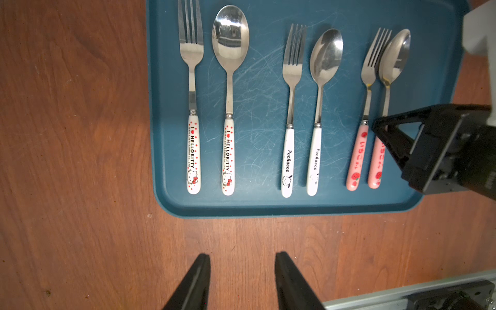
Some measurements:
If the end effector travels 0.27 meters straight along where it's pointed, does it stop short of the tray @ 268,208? no
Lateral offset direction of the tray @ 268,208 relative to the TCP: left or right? right
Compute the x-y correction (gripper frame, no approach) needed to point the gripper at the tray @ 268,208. right by 0.029 meters / down by 0.071 meters
